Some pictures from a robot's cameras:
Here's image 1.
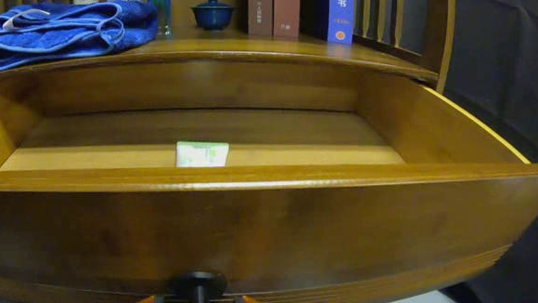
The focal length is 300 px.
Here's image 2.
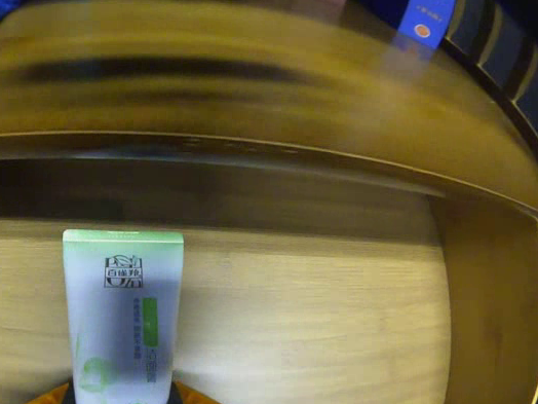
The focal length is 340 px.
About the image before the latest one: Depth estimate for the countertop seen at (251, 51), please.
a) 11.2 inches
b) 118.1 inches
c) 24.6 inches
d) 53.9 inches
a
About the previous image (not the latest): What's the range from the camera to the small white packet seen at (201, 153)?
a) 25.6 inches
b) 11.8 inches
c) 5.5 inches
b
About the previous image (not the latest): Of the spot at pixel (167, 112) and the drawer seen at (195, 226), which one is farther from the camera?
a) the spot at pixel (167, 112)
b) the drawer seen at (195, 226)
a
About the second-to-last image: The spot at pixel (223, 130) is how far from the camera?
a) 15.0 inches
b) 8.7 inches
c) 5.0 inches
a
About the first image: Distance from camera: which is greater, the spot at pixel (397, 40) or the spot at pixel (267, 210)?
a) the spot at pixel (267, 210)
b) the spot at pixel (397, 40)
b
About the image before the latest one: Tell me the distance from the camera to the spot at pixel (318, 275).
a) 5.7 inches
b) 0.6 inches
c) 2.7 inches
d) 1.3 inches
a
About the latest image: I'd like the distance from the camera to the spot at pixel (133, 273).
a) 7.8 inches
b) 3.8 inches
b
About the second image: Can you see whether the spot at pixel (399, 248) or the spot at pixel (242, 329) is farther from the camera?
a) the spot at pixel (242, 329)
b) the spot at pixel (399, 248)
b
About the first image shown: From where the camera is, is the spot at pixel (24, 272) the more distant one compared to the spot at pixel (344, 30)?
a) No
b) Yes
a
